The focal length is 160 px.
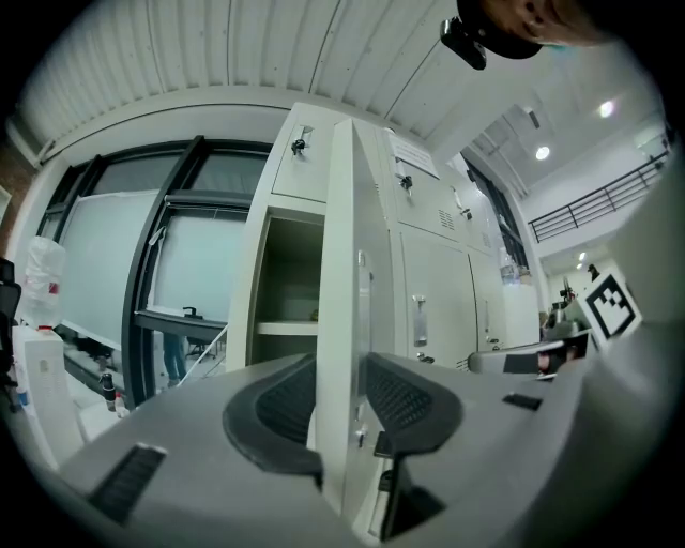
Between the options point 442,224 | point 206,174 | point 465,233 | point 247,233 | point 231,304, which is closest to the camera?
point 231,304

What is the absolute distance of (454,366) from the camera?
0.331 meters

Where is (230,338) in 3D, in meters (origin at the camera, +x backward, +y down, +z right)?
(-0.205, 0.096, -0.164)

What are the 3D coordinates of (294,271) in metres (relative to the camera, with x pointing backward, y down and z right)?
(-0.644, -0.013, -0.187)

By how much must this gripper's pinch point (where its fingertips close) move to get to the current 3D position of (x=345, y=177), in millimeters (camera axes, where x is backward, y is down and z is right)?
(-1, -127, -5)

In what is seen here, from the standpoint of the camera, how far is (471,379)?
0.047 metres

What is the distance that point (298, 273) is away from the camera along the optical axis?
647 mm

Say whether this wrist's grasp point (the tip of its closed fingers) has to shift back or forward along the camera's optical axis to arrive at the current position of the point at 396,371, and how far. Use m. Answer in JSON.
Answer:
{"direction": "back", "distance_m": 0.038}

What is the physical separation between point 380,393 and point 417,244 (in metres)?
0.368

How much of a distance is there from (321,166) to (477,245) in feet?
1.973

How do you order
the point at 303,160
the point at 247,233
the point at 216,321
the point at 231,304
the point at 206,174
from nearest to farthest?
the point at 231,304, the point at 247,233, the point at 303,160, the point at 216,321, the point at 206,174

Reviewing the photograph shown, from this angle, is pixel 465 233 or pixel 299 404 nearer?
pixel 299 404

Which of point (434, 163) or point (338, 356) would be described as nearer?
point (338, 356)

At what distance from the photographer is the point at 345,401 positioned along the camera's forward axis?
3.07 inches

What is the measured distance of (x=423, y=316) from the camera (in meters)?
0.327

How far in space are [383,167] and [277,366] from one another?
0.517 metres

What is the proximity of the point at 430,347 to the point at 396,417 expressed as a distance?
0.321 m

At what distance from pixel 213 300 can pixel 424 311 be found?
1.062 m

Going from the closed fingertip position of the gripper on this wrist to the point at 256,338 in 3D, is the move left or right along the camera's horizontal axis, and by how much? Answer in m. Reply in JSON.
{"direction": "left", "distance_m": 0.163}

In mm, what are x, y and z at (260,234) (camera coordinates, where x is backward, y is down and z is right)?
(-258, -68, -138)

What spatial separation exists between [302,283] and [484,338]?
681 millimetres

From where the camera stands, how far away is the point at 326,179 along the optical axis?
0.332 metres

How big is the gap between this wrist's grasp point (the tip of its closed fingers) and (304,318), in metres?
0.543

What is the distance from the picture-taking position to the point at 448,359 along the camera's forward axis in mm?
329

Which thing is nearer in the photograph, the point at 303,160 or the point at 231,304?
the point at 231,304

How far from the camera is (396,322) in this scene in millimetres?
302

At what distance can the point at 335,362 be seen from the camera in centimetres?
8.5
